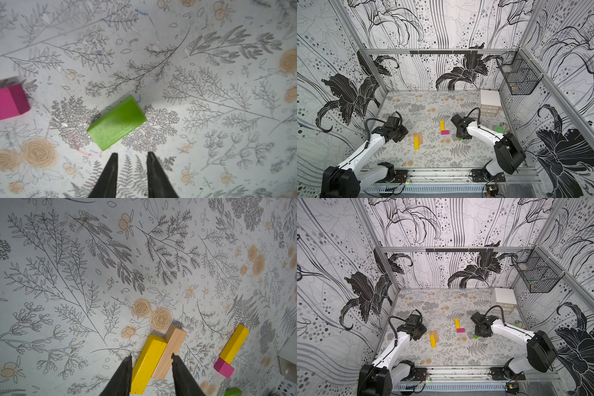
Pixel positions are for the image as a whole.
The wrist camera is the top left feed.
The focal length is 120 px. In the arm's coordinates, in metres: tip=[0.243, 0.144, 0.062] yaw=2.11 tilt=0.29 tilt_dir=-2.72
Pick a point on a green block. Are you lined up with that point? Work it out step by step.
Green block: at (116, 122)
Spot straight below the gripper: (131, 132)
Error right in the picture ≈ -0.016 m
Error up in the picture ≈ 0.012 m
Picture right, in the arm's axes = (cos(yaw), sin(yaw)) = (cos(2.11), sin(2.11)) = (-0.513, 0.858)
Picture up, in the arm's axes = (-sin(yaw), cos(yaw)) = (-0.858, -0.513)
Move = error right × picture right + error up × picture up = -0.016 × (-0.513, 0.858) + 0.012 × (-0.858, -0.513) = (-0.002, -0.020) m
Goal = tip + move = (0.243, 0.144) + (-0.002, -0.020) = (0.241, 0.124) m
Length of the move = √((-0.002)² + (-0.020)²) = 0.02010 m
Lined up (within 0.02 m)? 0.02010 ≥ 0.02, so no
